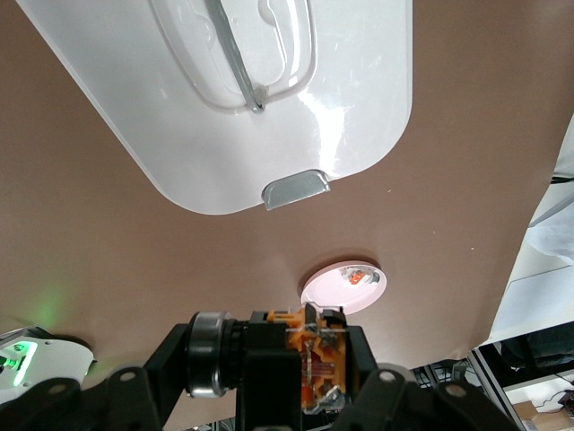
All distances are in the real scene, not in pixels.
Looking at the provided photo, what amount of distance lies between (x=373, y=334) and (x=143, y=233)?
0.655 m

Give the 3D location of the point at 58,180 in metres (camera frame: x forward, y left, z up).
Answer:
(0.449, 0.301, 0.050)

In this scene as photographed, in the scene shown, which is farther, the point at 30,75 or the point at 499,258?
the point at 499,258

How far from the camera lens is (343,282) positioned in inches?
27.64

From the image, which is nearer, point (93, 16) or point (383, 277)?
point (93, 16)

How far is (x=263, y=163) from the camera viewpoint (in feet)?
0.992

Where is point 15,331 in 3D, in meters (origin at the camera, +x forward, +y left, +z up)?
(0.642, 0.511, -0.209)

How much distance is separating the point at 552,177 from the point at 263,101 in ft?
1.943

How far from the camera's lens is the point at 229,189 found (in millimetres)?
315

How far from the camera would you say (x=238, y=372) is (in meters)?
0.134

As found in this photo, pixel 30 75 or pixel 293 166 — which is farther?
pixel 30 75

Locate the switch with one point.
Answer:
(308, 359)

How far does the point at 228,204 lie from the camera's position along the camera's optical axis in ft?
1.073

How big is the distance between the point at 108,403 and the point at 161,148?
214 millimetres

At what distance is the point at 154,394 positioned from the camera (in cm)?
11.7

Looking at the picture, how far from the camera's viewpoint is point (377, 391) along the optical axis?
10.4 cm

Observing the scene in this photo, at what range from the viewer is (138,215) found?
20.12 inches

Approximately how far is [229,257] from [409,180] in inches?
12.95
